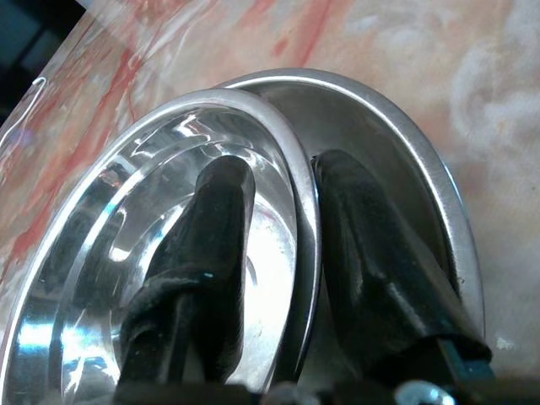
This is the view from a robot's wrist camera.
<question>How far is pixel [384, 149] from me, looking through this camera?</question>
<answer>0.116 m</answer>
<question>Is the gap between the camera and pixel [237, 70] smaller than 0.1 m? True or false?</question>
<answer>False</answer>
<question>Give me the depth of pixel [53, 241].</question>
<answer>0.152 m</answer>
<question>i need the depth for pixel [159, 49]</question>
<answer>0.336 m</answer>
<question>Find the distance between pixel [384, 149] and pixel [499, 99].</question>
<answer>0.050 m</answer>
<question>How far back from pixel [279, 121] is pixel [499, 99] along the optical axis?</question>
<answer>0.028 m</answer>
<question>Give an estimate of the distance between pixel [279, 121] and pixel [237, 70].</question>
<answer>0.138 m</answer>
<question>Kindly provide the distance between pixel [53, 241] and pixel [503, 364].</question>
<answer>0.171 m</answer>
